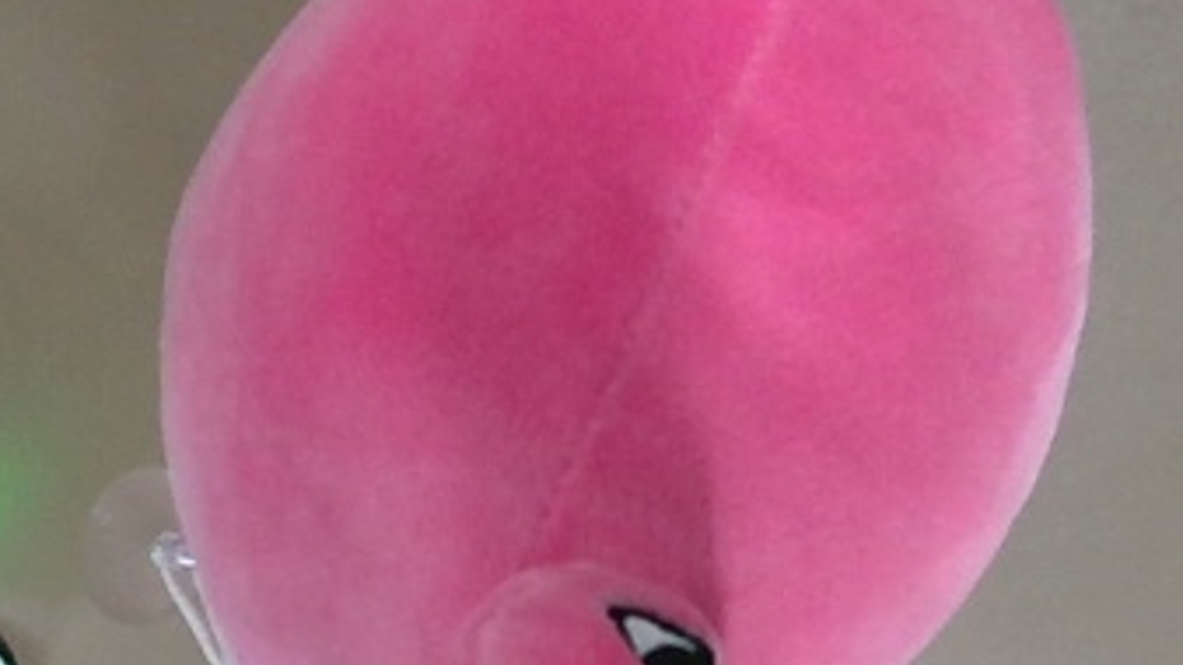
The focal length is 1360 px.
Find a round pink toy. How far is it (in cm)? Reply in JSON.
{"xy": [645, 267], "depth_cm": 18.8}
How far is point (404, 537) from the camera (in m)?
0.178
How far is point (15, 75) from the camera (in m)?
0.606
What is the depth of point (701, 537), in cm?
18.1
